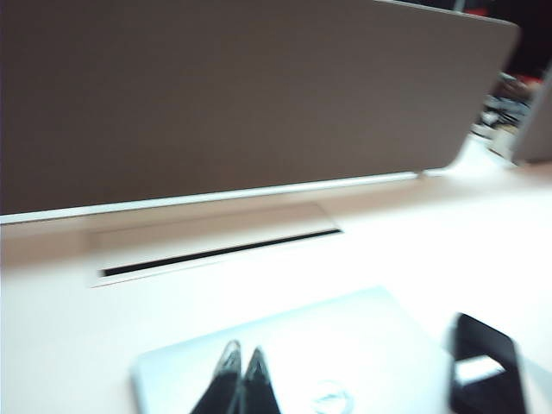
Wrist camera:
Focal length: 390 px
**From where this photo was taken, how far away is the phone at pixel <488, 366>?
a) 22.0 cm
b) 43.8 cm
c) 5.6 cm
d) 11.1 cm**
b

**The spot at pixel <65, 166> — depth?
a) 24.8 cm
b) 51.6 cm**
b

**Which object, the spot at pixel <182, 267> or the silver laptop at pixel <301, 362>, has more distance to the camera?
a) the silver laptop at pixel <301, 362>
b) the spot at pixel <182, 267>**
b

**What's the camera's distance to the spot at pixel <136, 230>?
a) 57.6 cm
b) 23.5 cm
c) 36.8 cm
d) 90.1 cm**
a

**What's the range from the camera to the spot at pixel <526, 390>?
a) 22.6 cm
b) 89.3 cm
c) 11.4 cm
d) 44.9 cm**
d

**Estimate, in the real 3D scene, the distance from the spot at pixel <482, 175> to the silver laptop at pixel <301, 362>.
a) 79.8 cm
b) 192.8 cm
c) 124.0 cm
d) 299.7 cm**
a

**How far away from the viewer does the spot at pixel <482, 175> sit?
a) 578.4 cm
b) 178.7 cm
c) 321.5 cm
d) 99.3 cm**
d

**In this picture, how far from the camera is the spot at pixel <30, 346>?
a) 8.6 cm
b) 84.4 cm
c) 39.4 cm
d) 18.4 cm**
c

